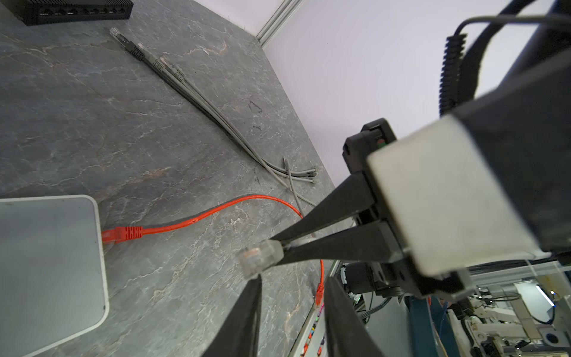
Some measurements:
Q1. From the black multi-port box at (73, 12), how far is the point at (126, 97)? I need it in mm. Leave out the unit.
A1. 108

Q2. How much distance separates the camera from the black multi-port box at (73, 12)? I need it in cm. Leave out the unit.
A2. 25.2

